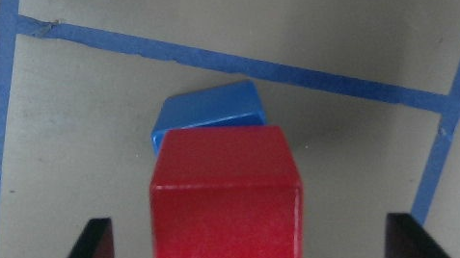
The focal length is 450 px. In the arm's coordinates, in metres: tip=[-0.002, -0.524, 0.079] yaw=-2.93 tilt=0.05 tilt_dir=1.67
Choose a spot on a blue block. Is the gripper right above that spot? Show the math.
Blue block: pixel (233, 105)
Spot straight below the gripper: (246, 225)
Gap right in the image ≈ -0.002 m
Gap up in the image ≈ 0.032 m
Image right, in the arm's axes = (cos(yaw), sin(yaw)) = (cos(-2.93), sin(-2.93)) = (-0.978, -0.210)
Image up, in the arm's axes = (-sin(yaw), cos(yaw)) = (0.210, -0.978)
Move = gap right × image right + gap up × image up = -0.002 × (-0.978, -0.210) + 0.032 × (0.210, -0.978) = (0.009, -0.031) m
Target = tip + move = (-0.002, -0.524) + (0.009, -0.031) = (0.007, -0.555) m
Distance to move = √(0.009² + (-0.031)²) = 0.032 m
Lined up (within 0.02 m)? 0.032 ≥ 0.02, so no
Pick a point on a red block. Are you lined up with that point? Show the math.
Red block: pixel (227, 190)
Spot straight below the gripper: (246, 225)
Gap right in the image ≈ -0.007 m
Gap up in the image ≈ 0.020 m
Image right, in the arm's axes = (cos(yaw), sin(yaw)) = (cos(-2.93), sin(-2.93)) = (-0.978, -0.210)
Image up, in the arm's axes = (-sin(yaw), cos(yaw)) = (0.210, -0.978)
Move = gap right × image right + gap up × image up = -0.007 × (-0.978, -0.210) + 0.020 × (0.210, -0.978) = (0.011, -0.018) m
Target = tip + move = (-0.002, -0.524) + (0.011, -0.018) = (0.009, -0.542) m
Distance to move = √(0.011² + (-0.018)²) = 0.021 m
Lined up (within 0.02 m)? 0.021 ≥ 0.02, so no
